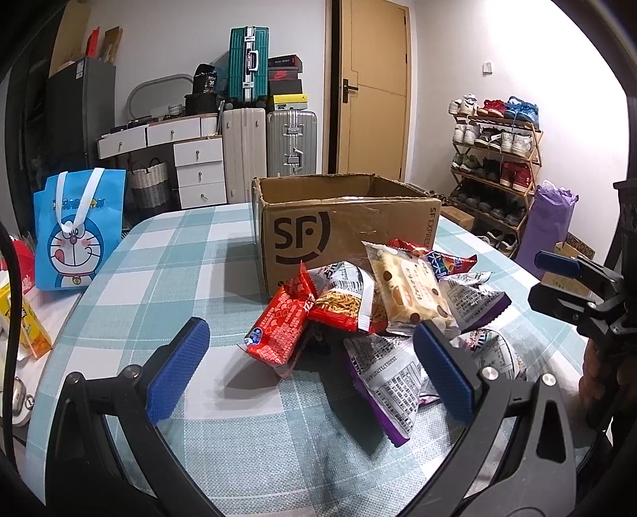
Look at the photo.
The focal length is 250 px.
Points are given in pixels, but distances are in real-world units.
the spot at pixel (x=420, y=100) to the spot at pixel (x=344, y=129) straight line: 120.7 centimeters
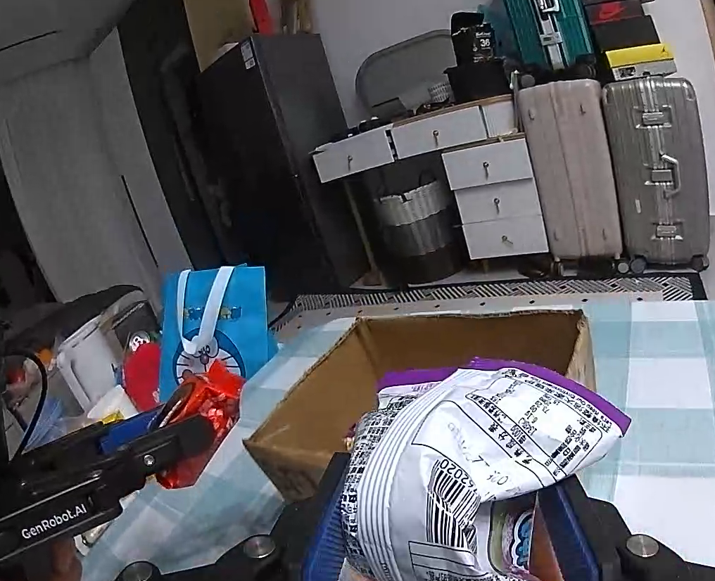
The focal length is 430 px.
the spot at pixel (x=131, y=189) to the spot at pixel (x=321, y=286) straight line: 213.2 centimeters
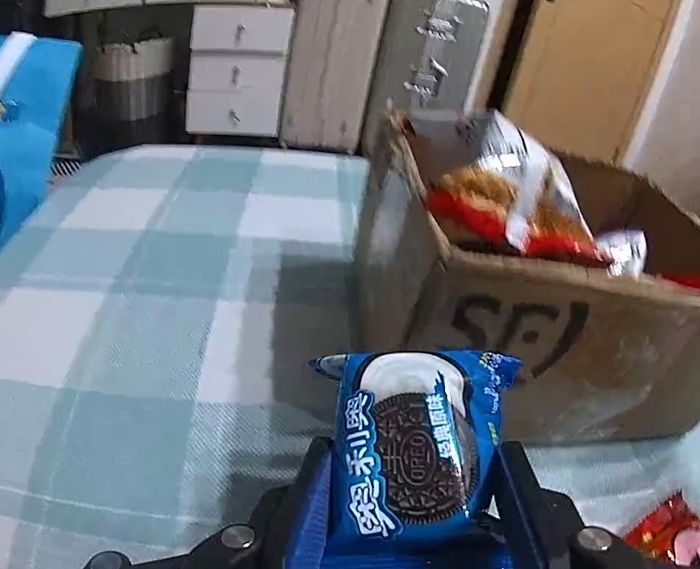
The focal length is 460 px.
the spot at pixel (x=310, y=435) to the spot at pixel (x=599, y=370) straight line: 16.3 centimeters
